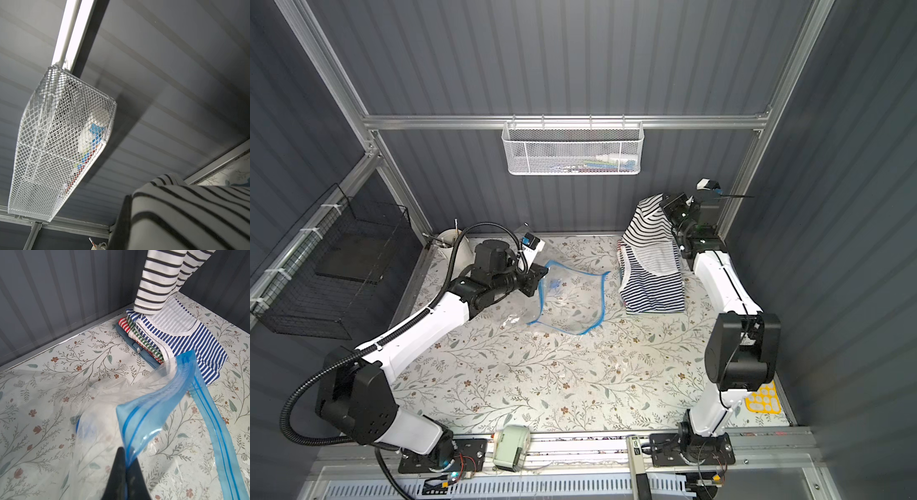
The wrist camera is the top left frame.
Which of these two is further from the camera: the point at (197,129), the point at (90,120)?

The point at (197,129)

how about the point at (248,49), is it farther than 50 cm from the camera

Nope

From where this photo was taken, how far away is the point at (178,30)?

22.0 cm

